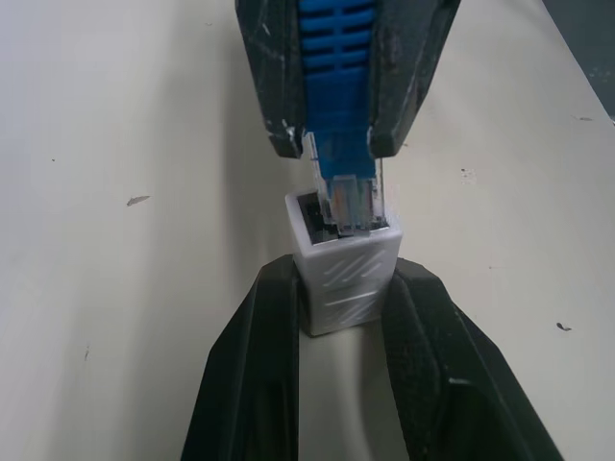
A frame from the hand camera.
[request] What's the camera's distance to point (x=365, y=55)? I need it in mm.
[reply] Looks like 56 millimetres.
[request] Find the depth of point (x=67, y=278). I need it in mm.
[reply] I'd say 105 millimetres.
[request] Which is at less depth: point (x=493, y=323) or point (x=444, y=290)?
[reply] Point (x=444, y=290) is closest.
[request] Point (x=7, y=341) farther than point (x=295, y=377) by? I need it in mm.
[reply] Approximately 32 millimetres.
